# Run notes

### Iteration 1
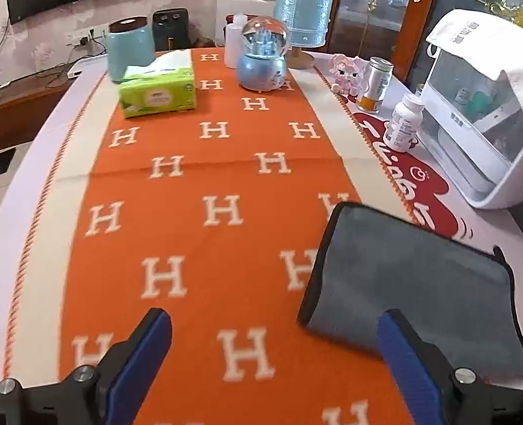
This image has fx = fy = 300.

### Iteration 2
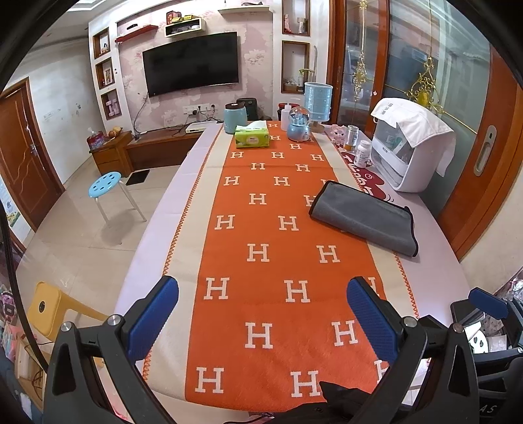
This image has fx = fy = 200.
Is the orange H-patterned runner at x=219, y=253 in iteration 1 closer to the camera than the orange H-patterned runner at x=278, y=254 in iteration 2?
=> Yes
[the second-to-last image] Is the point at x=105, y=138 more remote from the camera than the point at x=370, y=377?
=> Yes
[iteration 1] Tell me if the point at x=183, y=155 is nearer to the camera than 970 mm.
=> Yes
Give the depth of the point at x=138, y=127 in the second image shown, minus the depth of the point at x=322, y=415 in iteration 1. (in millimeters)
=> 1886 mm
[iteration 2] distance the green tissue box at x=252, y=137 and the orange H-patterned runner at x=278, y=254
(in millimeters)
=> 513 mm
